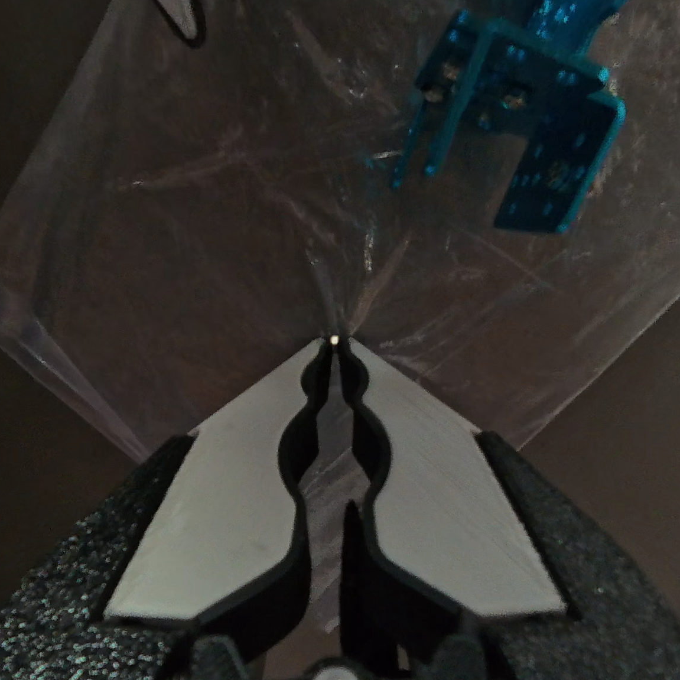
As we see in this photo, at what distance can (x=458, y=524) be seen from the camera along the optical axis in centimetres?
7.3

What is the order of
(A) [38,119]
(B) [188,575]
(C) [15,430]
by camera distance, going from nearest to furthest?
(B) [188,575] → (A) [38,119] → (C) [15,430]

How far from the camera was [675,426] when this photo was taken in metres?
0.158

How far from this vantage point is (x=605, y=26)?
13.5 centimetres

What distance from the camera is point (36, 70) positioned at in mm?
140

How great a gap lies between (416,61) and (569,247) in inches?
2.69

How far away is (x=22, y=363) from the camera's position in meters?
0.158

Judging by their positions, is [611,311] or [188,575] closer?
[188,575]

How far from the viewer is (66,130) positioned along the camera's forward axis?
5.64 inches

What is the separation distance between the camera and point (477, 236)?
0.482 feet

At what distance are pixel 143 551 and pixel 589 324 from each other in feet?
0.464

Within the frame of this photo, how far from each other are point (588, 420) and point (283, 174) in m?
0.126

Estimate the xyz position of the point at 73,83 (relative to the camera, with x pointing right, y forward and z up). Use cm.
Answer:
(-7.3, 14.1, 6.9)

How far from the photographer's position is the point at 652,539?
16.8 cm

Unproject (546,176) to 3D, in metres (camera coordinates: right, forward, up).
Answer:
(0.047, 0.113, 0.036)

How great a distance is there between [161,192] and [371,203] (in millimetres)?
62

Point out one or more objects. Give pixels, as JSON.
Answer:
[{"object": "clear plastic sheet", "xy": [204, 192]}, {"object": "tiny silver screw", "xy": [334, 339]}]
